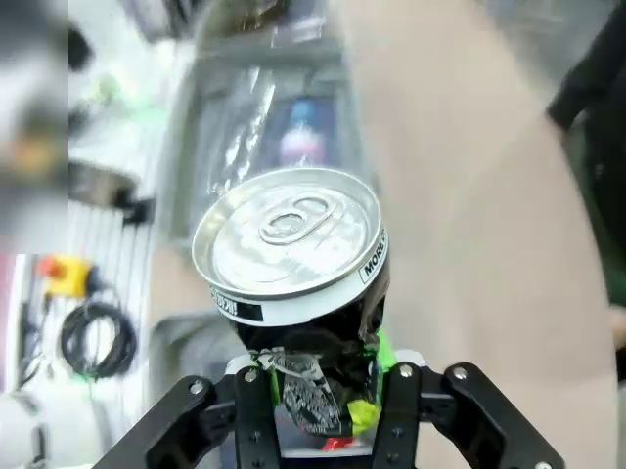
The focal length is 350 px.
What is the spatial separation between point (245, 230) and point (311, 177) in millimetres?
31

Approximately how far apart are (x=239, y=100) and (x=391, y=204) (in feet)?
0.751

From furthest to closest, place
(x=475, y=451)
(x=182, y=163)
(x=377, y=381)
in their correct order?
(x=182, y=163)
(x=377, y=381)
(x=475, y=451)

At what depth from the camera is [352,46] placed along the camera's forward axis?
55.8cm

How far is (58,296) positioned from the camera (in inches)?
21.06

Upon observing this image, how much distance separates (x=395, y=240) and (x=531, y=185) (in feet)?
0.714

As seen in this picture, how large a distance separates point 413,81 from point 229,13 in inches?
15.88

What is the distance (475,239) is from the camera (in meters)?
0.396

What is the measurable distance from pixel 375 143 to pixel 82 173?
1.537ft

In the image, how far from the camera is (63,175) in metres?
0.475

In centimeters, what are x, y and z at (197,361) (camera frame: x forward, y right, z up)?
(35.4, -12.6, -12.9)

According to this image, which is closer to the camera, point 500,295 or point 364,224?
point 364,224

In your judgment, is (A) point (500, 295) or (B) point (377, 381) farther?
(A) point (500, 295)

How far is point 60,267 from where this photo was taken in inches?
19.51

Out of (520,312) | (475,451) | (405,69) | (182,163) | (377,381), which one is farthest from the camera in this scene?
(405,69)

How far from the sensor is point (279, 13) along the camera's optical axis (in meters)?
0.610

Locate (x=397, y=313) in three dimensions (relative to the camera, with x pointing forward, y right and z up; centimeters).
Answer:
(37.2, 9.0, -7.8)

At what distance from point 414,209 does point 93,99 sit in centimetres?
75.3

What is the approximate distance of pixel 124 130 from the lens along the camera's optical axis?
701mm

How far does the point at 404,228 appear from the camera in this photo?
0.410 m

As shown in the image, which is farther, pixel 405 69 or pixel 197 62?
pixel 405 69

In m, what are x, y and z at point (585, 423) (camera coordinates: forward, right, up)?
(0.293, 0.324, -0.218)

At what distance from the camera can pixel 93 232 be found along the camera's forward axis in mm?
604
